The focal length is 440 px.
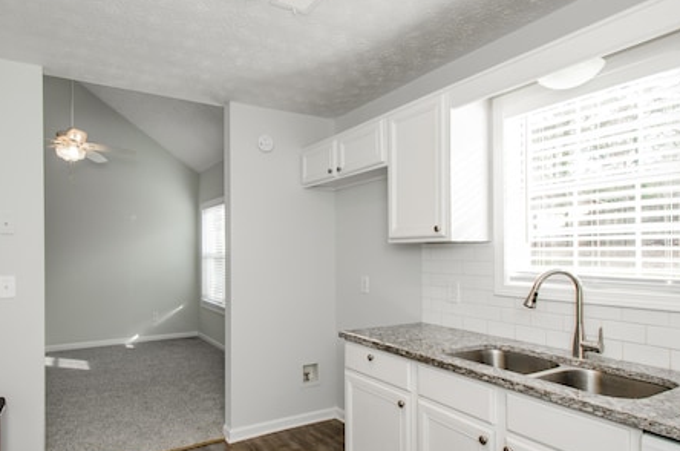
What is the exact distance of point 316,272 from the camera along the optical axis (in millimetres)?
3733

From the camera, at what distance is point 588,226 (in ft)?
7.25

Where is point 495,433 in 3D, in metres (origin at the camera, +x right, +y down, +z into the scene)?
(0.61, 0.83, 1.74)

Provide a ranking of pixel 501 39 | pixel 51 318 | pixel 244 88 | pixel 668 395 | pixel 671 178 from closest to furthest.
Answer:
1. pixel 668 395
2. pixel 671 178
3. pixel 501 39
4. pixel 244 88
5. pixel 51 318

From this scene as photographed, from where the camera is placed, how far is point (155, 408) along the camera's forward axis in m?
3.81

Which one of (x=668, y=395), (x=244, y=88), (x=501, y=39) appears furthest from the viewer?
(x=244, y=88)

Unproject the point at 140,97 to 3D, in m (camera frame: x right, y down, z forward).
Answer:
(-2.63, -1.66, 5.66)

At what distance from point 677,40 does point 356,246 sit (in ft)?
7.44

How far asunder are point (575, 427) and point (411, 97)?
7.62ft

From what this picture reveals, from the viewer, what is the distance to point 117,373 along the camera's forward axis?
16.1 ft

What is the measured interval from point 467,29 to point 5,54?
265 cm

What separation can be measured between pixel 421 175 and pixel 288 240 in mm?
1439

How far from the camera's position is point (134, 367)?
17.1ft

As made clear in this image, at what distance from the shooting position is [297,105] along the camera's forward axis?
3.55 metres

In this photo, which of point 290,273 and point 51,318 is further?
point 51,318

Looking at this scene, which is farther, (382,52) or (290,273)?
(290,273)

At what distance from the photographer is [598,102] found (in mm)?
2182

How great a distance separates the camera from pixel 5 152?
8.32 ft

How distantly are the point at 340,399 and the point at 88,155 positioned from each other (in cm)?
387

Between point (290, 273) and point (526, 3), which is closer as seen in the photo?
point (526, 3)

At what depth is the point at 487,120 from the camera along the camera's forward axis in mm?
2552

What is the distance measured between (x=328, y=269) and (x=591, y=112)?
2.24 m

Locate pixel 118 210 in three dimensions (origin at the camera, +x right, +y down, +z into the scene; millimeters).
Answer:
(-3396, -211, 6486)
